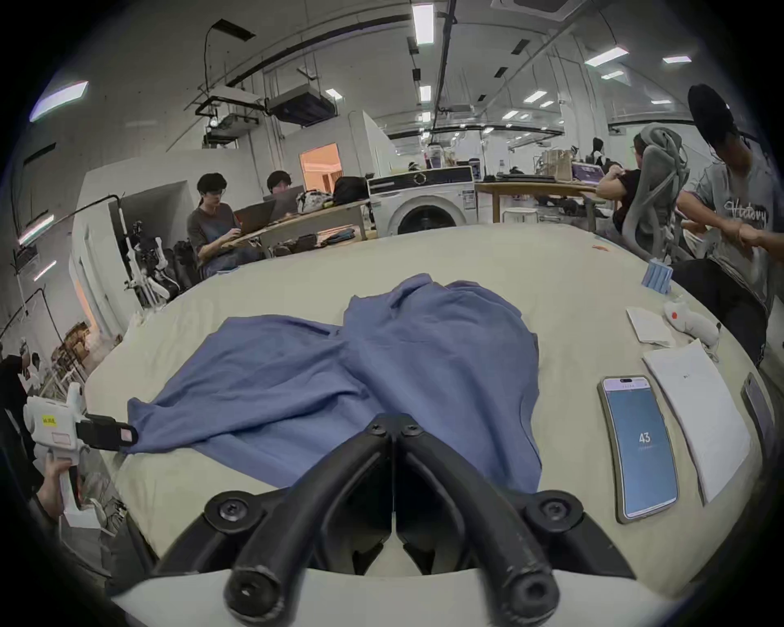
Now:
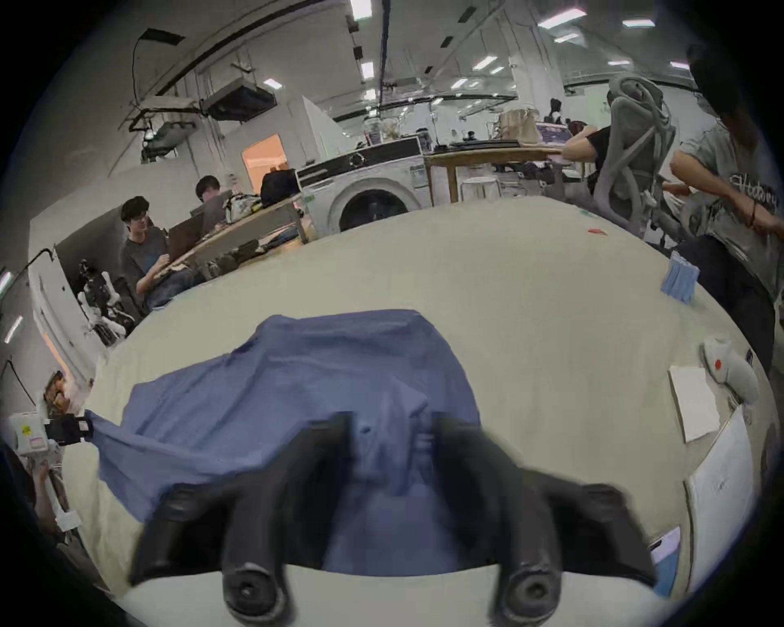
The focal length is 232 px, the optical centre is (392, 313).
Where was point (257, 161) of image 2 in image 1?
[313, 166]
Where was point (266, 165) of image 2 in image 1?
[321, 171]
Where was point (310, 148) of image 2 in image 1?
[365, 161]
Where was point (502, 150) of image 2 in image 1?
[539, 184]
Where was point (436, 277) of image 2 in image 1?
[480, 260]
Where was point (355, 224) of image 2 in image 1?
[412, 230]
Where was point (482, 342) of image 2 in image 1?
[506, 287]
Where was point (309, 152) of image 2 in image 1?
[363, 165]
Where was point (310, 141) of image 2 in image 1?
[366, 154]
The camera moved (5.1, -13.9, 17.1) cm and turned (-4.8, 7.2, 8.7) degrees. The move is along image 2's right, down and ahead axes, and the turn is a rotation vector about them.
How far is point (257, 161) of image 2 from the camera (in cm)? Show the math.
In image 1: (313, 166)
Lens distortion: too large to triangulate
Estimated depth ≈ 435.3 cm
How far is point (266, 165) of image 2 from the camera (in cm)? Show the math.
In image 1: (321, 171)
Lens distortion: too large to triangulate
Estimated depth ≈ 446.4 cm
